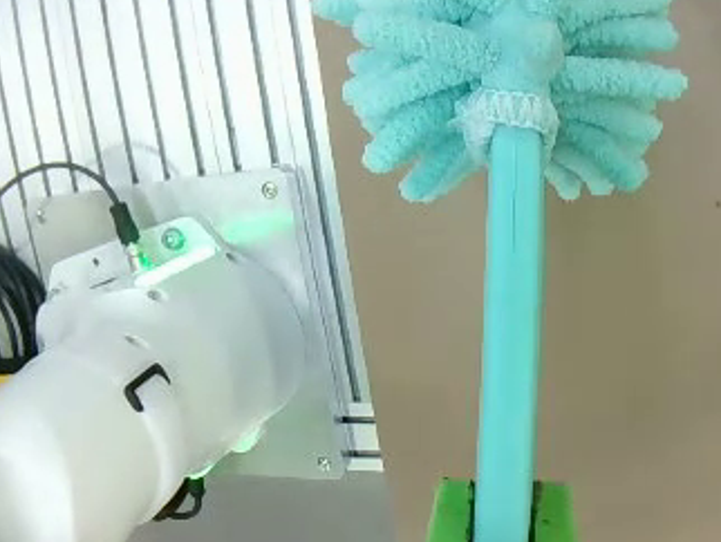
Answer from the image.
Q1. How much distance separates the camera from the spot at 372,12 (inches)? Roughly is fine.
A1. 6in.

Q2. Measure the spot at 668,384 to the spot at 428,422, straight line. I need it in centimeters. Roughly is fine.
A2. I'd say 13cm.

